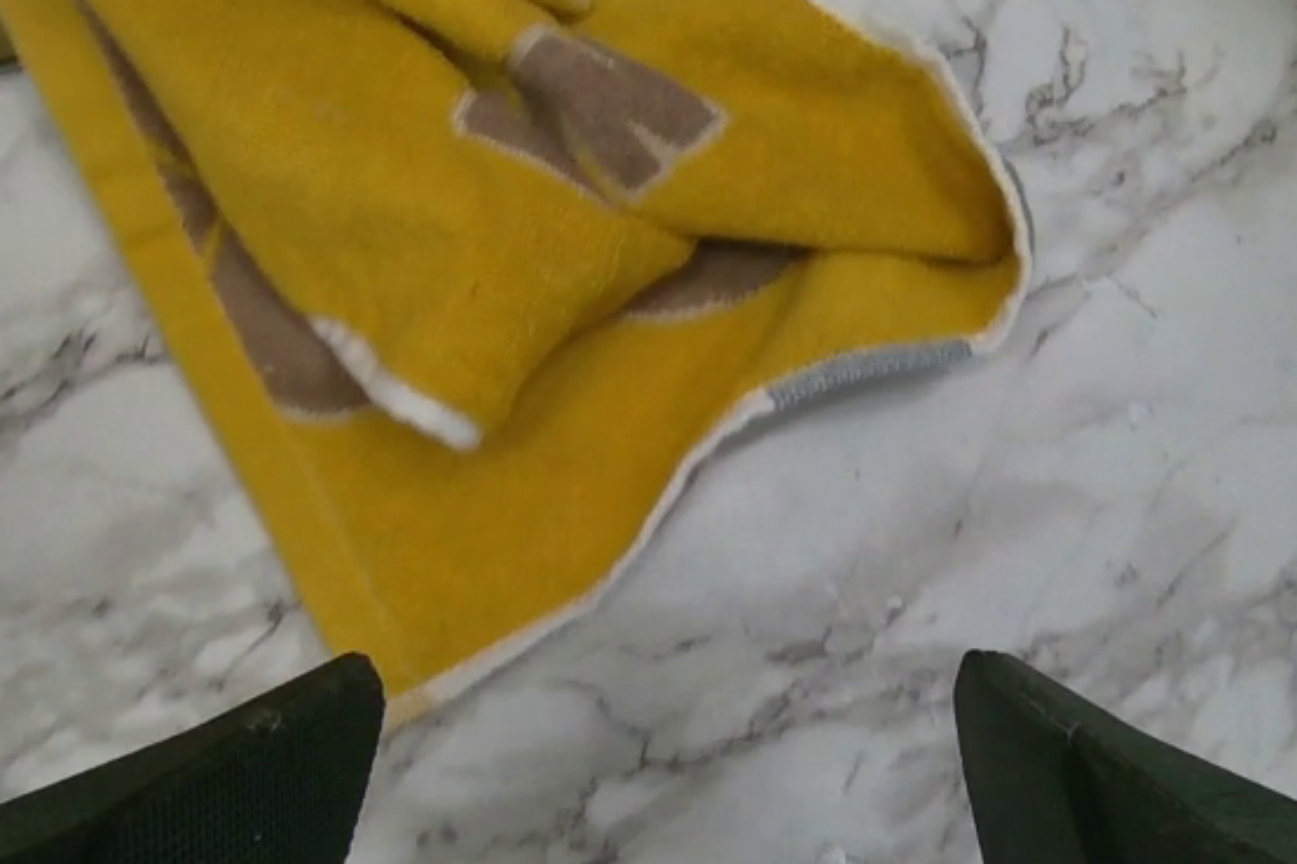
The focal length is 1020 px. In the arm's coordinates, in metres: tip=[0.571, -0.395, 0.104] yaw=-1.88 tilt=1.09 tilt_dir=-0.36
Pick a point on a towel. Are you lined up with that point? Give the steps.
Towel: pixel (537, 218)
Spot straight below the gripper: (640, 706)
Offset right in the image ≈ -0.024 m
Offset up in the image ≈ 0.090 m
Image right, in the arm's axes = (cos(yaw), sin(yaw)) = (cos(-1.88), sin(-1.88)) = (-0.304, -0.953)
Image up, in the arm's axes = (-sin(yaw), cos(yaw)) = (0.953, -0.304)
Move = offset right × image right + offset up × image up = -0.024 × (-0.304, -0.953) + 0.090 × (0.953, -0.304) = (0.093, -0.004) m
Target = tip + move = (0.571, -0.395) + (0.093, -0.004) = (0.664, -0.399) m
Distance to move = √(0.093² + (-0.004)²) = 0.093 m
Lined up (within 0.02 m)? 0.093 ≥ 0.02, so no
